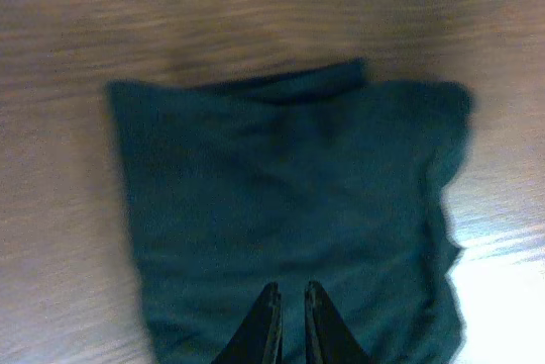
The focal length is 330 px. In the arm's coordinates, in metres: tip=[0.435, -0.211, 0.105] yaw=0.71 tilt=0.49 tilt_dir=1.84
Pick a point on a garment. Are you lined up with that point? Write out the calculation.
Garment: pixel (290, 168)
Spot straight below the gripper: (255, 234)
Offset right in the image ≈ 0.020 m
Offset up in the image ≈ 0.041 m
Image right, in the arm's axes = (cos(yaw), sin(yaw)) = (cos(0.71), sin(0.71)) = (0.758, 0.652)
Image up, in the arm's axes = (-sin(yaw), cos(yaw)) = (-0.652, 0.758)
Move = offset right × image right + offset up × image up = 0.020 × (0.758, 0.652) + 0.041 × (-0.652, 0.758) = (-0.012, 0.044) m
Target = tip + move = (0.435, -0.211) + (-0.012, 0.044) = (0.423, -0.167) m
Length of the move = √((-0.012)² + 0.044²) = 0.046 m
Lined up (within 0.02 m)? 0.046 ≥ 0.02, so no
